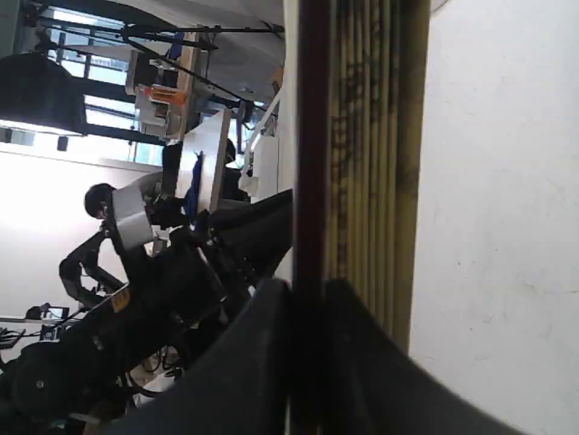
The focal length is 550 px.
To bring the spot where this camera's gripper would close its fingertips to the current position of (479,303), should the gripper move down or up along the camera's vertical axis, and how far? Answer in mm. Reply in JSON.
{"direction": "down", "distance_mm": 36}

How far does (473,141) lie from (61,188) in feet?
12.208

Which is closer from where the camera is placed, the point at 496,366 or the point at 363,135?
the point at 363,135

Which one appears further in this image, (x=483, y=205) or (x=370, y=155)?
(x=483, y=205)

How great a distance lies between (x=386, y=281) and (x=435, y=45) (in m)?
0.390

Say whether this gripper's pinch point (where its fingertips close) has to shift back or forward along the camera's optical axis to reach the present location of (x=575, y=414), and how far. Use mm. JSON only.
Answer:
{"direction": "forward", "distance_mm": 166}

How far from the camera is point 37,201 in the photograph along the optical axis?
11.992 ft

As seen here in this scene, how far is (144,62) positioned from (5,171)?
120.9 cm

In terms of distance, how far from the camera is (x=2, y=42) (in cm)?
459.7

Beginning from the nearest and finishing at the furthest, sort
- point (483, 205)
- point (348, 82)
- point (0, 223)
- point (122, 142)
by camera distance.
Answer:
point (348, 82) → point (483, 205) → point (0, 223) → point (122, 142)

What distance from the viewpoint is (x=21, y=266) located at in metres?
3.581

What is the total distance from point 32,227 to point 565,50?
379.1 cm

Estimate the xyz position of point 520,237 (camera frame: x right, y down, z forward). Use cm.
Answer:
(14.4, 1.2, 33.9)

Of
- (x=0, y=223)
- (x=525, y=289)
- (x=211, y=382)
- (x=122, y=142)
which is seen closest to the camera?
(x=211, y=382)

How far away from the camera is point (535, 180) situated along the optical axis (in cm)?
33.1

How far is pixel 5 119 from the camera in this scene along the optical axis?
3.365m

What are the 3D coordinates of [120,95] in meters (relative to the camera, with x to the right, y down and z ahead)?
(-1.369, -0.990, 4.392)

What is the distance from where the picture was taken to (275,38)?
2859mm

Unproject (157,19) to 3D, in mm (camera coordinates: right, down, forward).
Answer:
(-728, -1091, 2969)

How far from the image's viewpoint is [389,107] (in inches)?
4.44

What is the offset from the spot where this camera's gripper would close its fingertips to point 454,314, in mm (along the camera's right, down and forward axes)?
(117, 48, 277)

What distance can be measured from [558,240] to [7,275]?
380.6 cm

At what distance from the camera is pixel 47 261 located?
3626 mm

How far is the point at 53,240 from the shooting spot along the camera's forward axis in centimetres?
365.3

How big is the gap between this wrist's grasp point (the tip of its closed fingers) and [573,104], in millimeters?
258

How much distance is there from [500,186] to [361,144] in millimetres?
281
